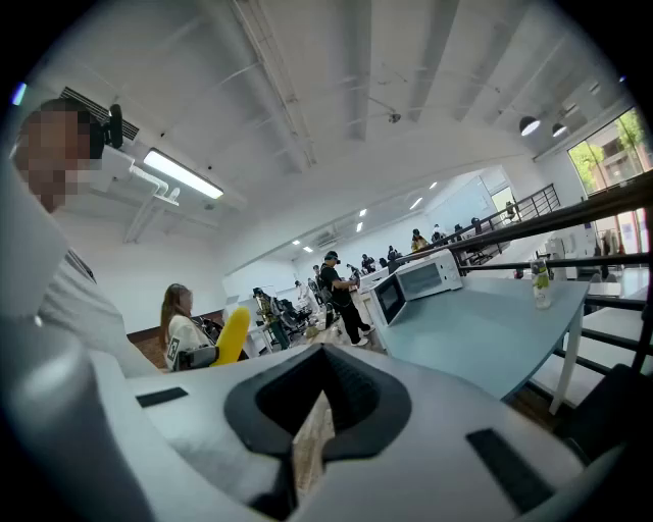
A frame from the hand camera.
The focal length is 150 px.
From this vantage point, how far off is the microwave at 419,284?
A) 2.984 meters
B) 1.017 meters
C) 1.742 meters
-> B
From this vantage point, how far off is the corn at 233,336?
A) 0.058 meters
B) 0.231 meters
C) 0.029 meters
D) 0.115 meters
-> B
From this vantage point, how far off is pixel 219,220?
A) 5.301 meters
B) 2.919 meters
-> B
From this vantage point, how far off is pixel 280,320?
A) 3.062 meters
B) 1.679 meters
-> A
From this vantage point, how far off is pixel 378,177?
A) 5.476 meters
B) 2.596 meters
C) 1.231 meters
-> B
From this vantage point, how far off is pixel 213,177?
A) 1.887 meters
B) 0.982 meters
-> A
